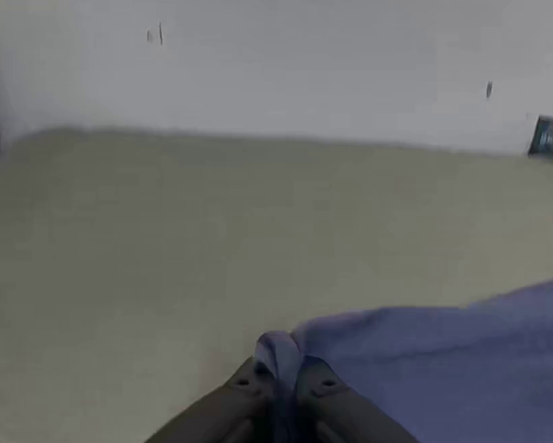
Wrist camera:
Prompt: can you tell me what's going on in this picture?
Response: a dark two-fingered gripper at the bottom is pinching a piece of fabric that stretches off to the right. behind it is a plain, dull beige-grey surface, with a pale wall above that has a few dark marks on it. a small part of a dark object pokes in at the right edge.

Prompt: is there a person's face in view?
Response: no, there isn't one

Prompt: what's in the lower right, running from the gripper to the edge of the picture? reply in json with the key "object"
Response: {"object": "blue-purple cloth"}

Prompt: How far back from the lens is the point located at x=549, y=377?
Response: 0.396m.

